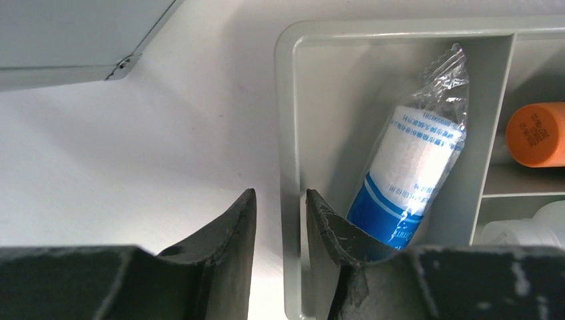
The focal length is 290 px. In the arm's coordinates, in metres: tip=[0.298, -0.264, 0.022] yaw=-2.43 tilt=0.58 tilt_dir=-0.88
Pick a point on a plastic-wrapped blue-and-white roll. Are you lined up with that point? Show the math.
Plastic-wrapped blue-and-white roll: at (413, 173)
Where the gripper would land: (280, 195)
Offset right in the picture ~ 0.057 m
Offset up in the picture ~ 0.020 m
Picture right, in the arm's axes = (cos(yaw), sin(yaw)) = (cos(-2.43), sin(-2.43)) = (-0.757, -0.653)
Picture up, in the arm's axes = (-sin(yaw), cos(yaw)) = (0.653, -0.757)
Move = offset right * picture right + offset up * picture up = 0.057 * (-0.757, -0.653) + 0.020 * (0.653, -0.757) = (-0.030, -0.052) m
Goal = tip + move = (0.298, -0.264) + (-0.030, -0.052) = (0.268, -0.316) m
Length of the move = sqrt((-0.030)**2 + (-0.052)**2) = 0.060 m
Lined up (within 0.02 m)? 0.060 >= 0.02, so no
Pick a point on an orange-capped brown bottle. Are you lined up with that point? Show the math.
Orange-capped brown bottle: at (536, 133)
Where the gripper would land: (280, 195)
Offset right in the picture ~ 0.117 m
Offset up in the picture ~ 0.035 m
Picture right, in the arm's axes = (cos(yaw), sin(yaw)) = (cos(-2.43), sin(-2.43)) = (-0.757, -0.653)
Picture up, in the arm's axes = (-sin(yaw), cos(yaw)) = (0.653, -0.757)
Move = offset right * picture right + offset up * picture up = 0.117 * (-0.757, -0.653) + 0.035 * (0.653, -0.757) = (-0.066, -0.103) m
Goal = tip + move = (0.298, -0.264) + (-0.066, -0.103) = (0.232, -0.367) m
Length of the move = sqrt((-0.066)**2 + (-0.103)**2) = 0.122 m
Lined up (within 0.02 m)? 0.122 >= 0.02, so no
